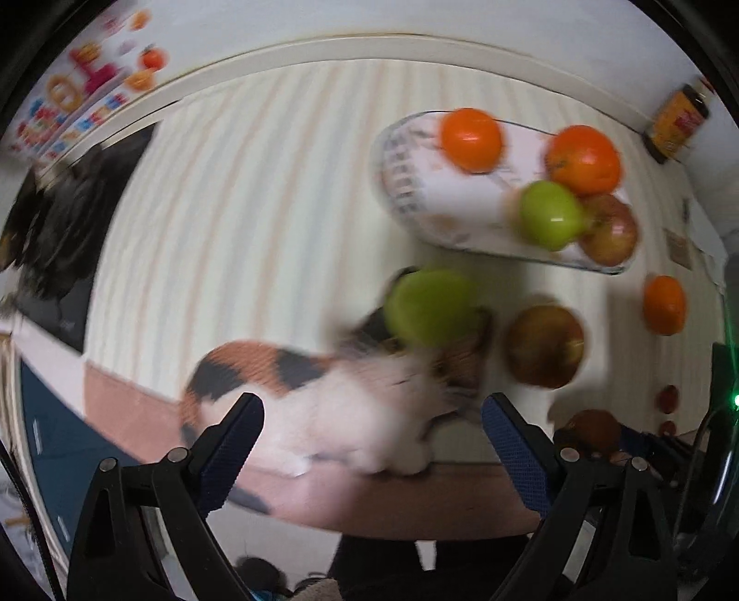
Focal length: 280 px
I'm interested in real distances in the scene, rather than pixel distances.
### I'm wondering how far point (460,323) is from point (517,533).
roughly 212 millimetres

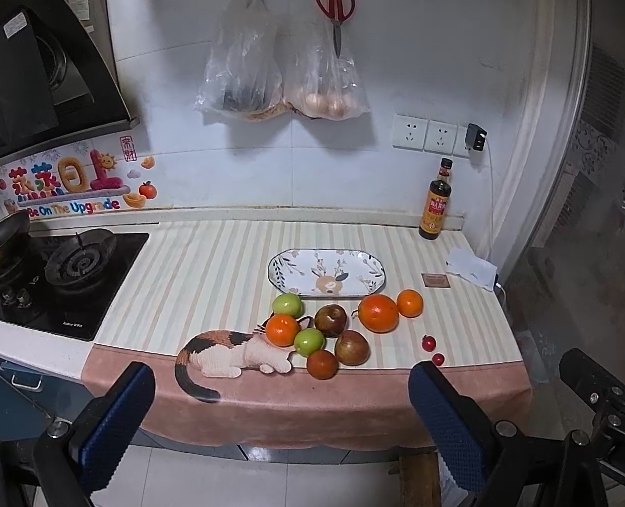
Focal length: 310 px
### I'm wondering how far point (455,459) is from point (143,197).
roughly 990 millimetres

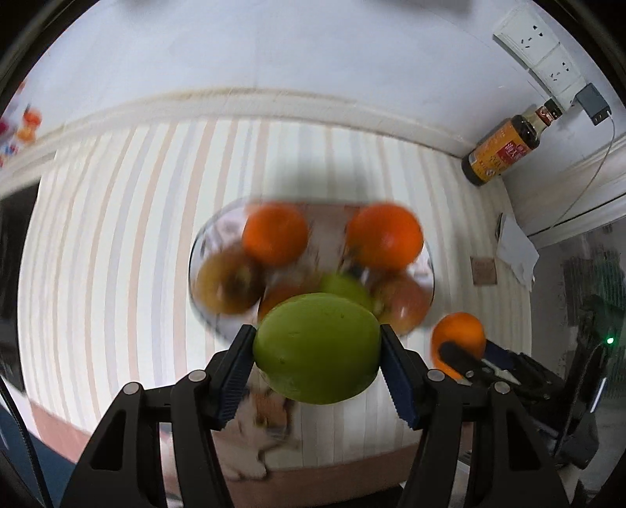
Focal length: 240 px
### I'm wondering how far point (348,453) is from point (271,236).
roughly 273 millimetres

